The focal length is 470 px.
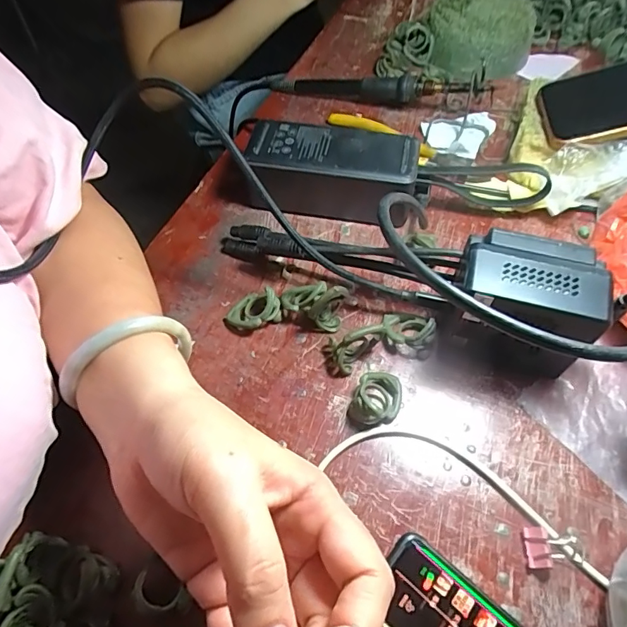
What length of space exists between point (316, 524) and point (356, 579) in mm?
24

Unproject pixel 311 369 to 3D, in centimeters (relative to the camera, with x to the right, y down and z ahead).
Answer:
(-0.1, 3.7, 30.8)

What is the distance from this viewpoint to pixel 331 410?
0.962ft

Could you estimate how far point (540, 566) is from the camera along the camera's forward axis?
240 mm

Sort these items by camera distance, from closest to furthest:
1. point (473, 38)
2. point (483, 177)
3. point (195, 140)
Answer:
point (483, 177) < point (473, 38) < point (195, 140)

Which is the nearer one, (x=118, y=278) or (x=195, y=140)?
(x=118, y=278)

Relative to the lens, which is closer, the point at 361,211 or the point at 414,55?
the point at 361,211

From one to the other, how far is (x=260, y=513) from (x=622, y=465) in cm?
23.0

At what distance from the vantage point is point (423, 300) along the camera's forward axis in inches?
12.17

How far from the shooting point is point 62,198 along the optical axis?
0.277m

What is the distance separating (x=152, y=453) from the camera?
0.177 meters

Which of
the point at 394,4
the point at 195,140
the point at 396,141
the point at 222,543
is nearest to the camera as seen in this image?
the point at 222,543

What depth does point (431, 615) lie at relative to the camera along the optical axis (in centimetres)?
22.5

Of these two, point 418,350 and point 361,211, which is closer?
point 418,350

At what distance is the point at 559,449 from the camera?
0.911 ft

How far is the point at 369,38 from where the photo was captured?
51.5 centimetres

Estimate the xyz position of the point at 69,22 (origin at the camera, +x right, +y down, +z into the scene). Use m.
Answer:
(-0.274, -0.328, 0.527)

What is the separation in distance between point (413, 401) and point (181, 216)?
0.772ft

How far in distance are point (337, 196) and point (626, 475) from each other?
0.847 feet

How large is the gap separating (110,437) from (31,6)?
56.2 cm

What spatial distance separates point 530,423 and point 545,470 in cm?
2.8

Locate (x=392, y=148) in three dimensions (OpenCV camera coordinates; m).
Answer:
(0.058, -0.121, 0.342)

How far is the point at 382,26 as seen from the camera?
1.725 feet
